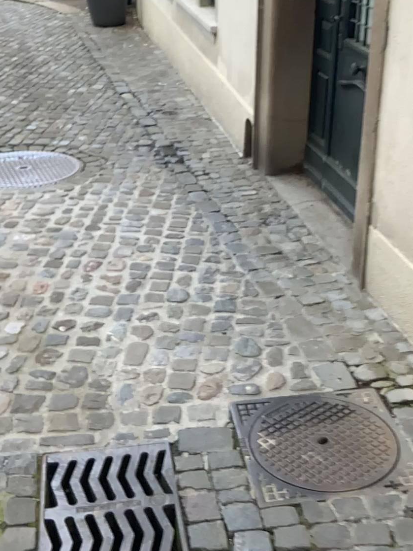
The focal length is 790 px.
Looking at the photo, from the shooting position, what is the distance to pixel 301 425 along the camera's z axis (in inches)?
104

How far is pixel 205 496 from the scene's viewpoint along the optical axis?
2338 mm

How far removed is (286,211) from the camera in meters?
4.30

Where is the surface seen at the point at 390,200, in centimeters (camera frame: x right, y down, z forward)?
(72, -29, 308)

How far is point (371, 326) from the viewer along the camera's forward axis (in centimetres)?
320

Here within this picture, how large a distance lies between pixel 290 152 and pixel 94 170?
1.21 meters

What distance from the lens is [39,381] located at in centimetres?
284

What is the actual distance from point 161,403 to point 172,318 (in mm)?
575

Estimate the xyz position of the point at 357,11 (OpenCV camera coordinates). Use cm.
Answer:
(75, -131, 383)

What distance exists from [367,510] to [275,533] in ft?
0.90

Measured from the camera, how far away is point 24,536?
2.19m

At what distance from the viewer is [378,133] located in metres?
3.05

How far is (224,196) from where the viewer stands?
4.51m

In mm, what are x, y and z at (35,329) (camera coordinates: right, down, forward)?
(-667, 208, 3160)

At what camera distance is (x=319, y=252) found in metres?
3.84
